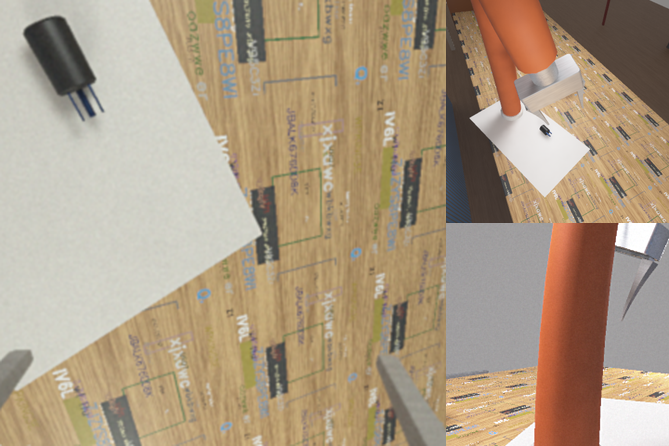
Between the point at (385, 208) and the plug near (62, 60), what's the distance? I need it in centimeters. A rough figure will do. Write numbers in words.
Twenty-nine centimetres
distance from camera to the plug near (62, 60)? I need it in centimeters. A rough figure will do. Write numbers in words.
Twenty-two centimetres
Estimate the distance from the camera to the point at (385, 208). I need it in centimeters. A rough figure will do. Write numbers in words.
Thirty-six centimetres
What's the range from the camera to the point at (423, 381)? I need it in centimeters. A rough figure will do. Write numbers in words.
Forty-five centimetres
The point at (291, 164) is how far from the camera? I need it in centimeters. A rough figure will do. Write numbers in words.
Thirty-one centimetres
